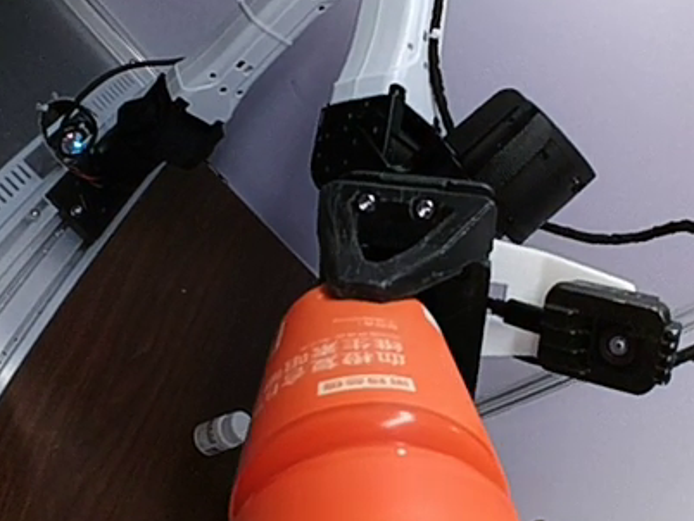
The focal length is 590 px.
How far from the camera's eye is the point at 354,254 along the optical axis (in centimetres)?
16.7

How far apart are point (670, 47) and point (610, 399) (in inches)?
22.76

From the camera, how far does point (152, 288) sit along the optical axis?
0.59m

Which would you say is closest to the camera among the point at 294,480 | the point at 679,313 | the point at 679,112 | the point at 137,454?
the point at 294,480

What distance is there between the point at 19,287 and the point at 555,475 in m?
0.82

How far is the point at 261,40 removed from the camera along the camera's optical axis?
48.9 cm

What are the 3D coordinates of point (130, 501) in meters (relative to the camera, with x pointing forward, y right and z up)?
(0.456, -0.189, -0.209)

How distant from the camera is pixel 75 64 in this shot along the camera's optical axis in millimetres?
622

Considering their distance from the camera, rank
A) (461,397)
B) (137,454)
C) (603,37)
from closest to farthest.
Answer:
(461,397) < (137,454) < (603,37)

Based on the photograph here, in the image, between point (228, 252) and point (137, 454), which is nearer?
point (137, 454)

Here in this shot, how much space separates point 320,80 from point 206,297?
0.31 m

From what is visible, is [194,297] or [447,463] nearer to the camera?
[447,463]

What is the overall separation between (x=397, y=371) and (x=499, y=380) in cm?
99.9

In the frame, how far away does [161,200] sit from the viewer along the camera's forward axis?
0.66 m

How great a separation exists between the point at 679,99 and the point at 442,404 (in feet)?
2.43

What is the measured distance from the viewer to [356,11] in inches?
26.11

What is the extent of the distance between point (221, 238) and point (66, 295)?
0.25 m

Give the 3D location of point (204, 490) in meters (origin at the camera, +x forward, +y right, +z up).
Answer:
(0.526, -0.139, -0.222)

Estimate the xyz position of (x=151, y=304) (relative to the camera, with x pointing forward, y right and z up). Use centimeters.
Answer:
(58.1, -20.2, -4.6)

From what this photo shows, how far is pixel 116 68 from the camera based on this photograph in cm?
67.3

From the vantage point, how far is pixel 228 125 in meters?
0.78

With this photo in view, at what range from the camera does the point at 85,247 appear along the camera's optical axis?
54.0cm

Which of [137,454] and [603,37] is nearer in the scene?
[137,454]
